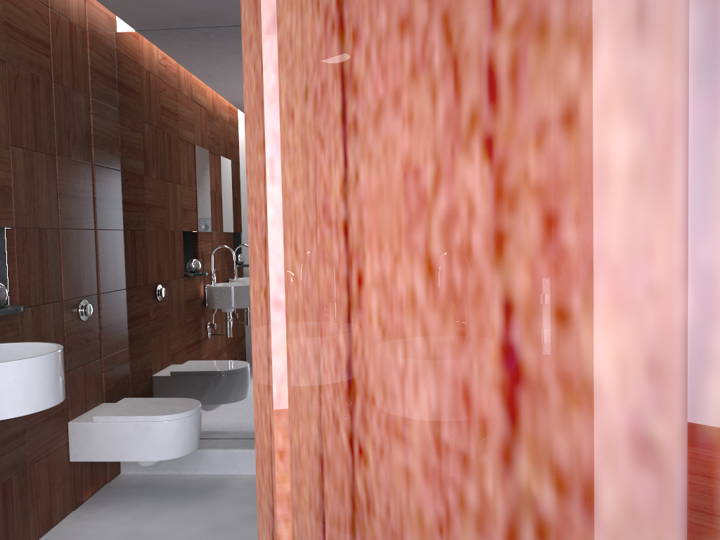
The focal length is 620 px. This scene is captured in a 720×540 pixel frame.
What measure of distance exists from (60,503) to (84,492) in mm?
202

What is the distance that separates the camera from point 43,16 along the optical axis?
2.65 meters

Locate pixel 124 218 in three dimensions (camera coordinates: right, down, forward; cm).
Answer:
(-127, -28, 335)

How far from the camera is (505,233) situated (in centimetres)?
20

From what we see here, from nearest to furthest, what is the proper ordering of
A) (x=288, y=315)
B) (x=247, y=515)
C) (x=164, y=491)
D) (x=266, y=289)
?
(x=288, y=315) < (x=266, y=289) < (x=247, y=515) < (x=164, y=491)

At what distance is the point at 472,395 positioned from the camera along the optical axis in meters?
0.23

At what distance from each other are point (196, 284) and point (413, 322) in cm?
320

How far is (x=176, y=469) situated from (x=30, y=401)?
1523 millimetres

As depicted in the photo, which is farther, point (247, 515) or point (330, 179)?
point (247, 515)

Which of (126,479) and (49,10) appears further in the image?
(126,479)

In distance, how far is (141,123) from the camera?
10.9 ft

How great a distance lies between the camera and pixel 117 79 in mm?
3304

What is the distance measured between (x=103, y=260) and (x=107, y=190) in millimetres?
358

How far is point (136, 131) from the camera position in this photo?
332cm

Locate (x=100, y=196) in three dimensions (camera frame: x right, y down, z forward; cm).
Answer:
(-129, -37, 310)

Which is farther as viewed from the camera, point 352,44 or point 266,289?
point 266,289

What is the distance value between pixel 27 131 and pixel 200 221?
38.9 inches

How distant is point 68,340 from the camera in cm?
279

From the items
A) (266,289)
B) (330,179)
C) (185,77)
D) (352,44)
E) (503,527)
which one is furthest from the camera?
(185,77)

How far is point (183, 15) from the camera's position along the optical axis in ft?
10.1

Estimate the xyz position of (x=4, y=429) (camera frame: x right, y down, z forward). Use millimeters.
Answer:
(-1335, 601, 2342)

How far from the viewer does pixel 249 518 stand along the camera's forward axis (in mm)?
2696

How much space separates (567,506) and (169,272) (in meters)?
3.35
